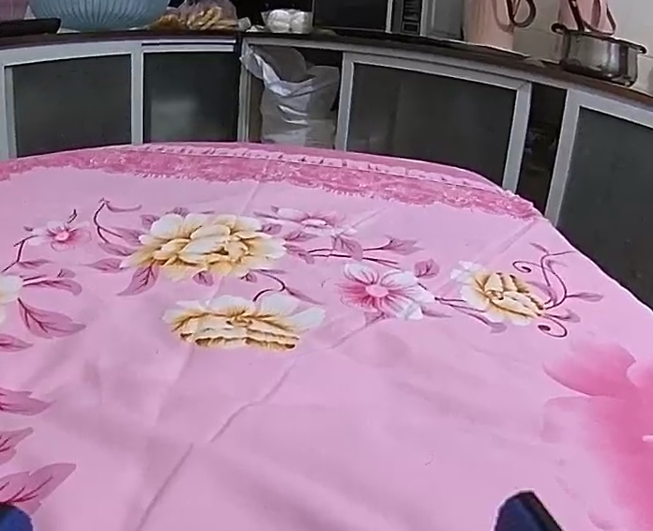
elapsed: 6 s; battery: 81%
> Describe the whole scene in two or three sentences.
A pink cloth printed with yellow, white and pink flowers covers the surface in the foreground, and two dark blue tips poke in at the bottom edge. Behind it, a row of cabinets with dark panels and pale frames curves around the room. The counter above holds a blue bowl, a metal pot, pink containers and other kitchen items.
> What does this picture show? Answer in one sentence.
It shows a pink flowered cloth laid over a broad surface in a kitchen, with cabinets and a cluttered counter behind it.
> How far away does the surface at (327, 124) sit from the point where this was shot (feet)? Just the number.
6.2
> Out of the surface at (80, 56) and the surface at (132, 128), which is closer in?
surface at (80, 56)
> From the camera's viewpoint, is the pink flowered cloth at pixel (248, 383) closer in than the surface at (49, 123)? Reply YES or NO.
YES
> Identify the one closer to the camera: the surface at (363, 12) or the surface at (4, 341).
surface at (4, 341)
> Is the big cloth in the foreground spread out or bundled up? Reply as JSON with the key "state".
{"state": "spread out"}
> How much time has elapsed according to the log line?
The elapsed time is 6 s.
